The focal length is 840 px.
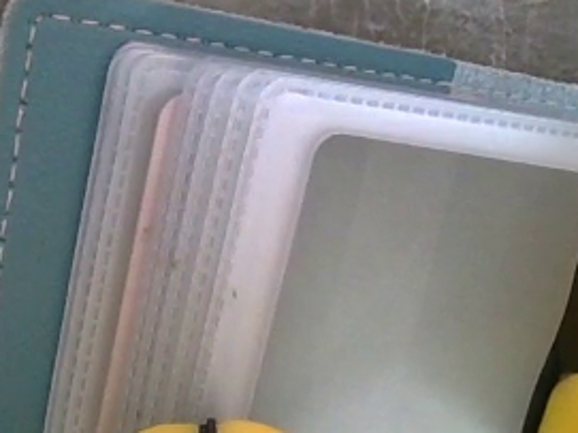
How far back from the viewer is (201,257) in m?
0.09

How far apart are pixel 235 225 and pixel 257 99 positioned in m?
0.01

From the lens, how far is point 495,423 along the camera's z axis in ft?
0.39

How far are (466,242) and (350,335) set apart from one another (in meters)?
0.02

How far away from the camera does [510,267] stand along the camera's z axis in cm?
11.1

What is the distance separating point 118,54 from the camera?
0.09 metres

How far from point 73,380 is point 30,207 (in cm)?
2.1

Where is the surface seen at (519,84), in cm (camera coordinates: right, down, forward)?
(3.2, -1.9, 12.0)

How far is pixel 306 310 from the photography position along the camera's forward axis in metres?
0.10

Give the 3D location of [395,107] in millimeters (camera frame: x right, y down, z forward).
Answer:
(12, -12, 96)

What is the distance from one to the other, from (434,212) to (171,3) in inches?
1.57

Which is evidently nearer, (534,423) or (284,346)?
(284,346)

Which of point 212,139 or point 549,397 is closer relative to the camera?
point 212,139

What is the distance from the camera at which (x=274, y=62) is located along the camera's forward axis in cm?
9.9

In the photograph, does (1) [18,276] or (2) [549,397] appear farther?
(2) [549,397]

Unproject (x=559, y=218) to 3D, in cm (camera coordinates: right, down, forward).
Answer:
(3.4, 0.0, 11.2)

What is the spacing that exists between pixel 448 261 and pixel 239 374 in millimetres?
30

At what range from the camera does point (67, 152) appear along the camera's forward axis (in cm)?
9.0

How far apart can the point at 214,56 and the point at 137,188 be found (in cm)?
1.7

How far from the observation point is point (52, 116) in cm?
8.8

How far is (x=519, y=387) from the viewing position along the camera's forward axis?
0.388 feet
